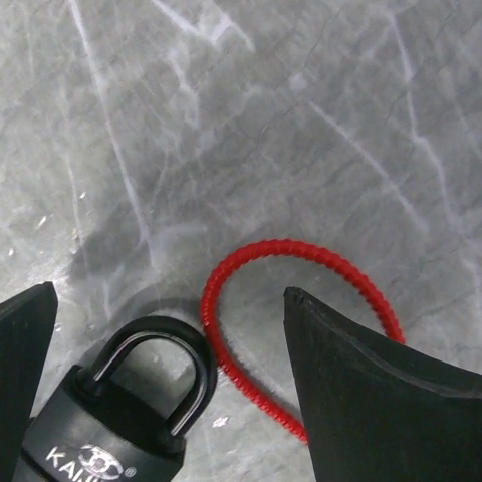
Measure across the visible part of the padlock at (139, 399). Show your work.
Real size ≈ 5.6 cm
Edges: (49, 399), (210, 399)
Apparent size = 210 − 49 = 161 px
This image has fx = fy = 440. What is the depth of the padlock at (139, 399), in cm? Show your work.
Depth = focal length × real size ÷ apparent size = 440 × 5.6 ÷ 161 = 15.3 cm
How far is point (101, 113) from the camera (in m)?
0.146
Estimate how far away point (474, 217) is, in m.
0.139
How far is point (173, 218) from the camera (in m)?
0.152
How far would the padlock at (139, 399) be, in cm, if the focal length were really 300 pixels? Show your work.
Depth = focal length × real size ÷ apparent size = 300 × 5.6 ÷ 161 = 10.4 cm
